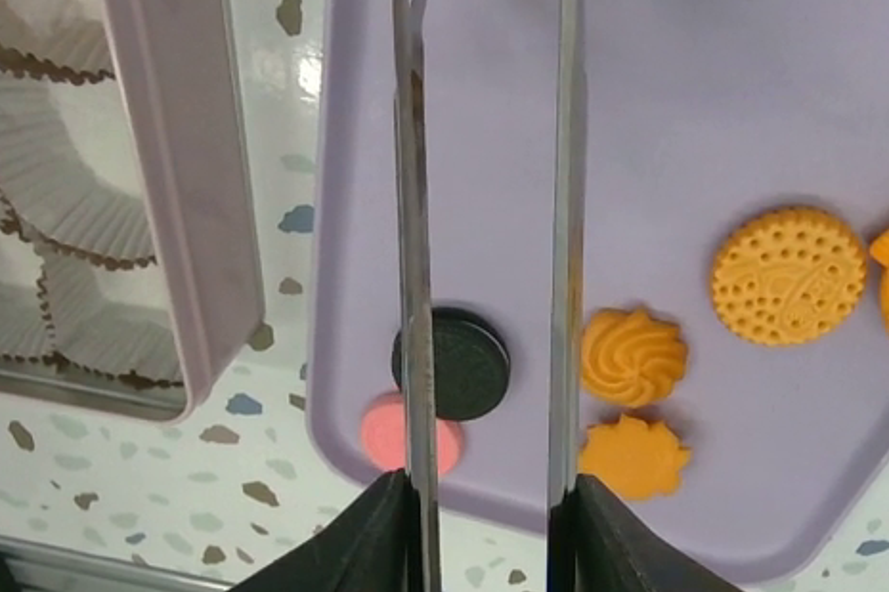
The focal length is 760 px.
The orange cookie at (786, 285) stays where it is. Does the black cookie at (469, 350) need to be moved left or right to reach it? Right.
Which direction in the image, down or up, should the orange swirl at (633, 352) be moved toward the purple tray at (796, 65)? Up.
In this image, would the black cookie at (469, 350) be right or left of the orange swirl? Left.
